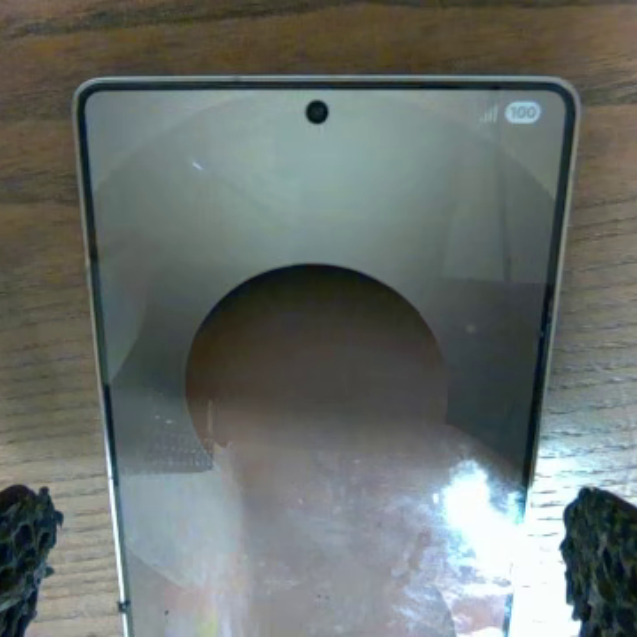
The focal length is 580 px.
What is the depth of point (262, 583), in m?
0.122
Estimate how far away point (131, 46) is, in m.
0.097
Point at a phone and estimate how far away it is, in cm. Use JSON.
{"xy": [324, 213], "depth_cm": 10.0}
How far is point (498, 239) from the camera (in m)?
0.101
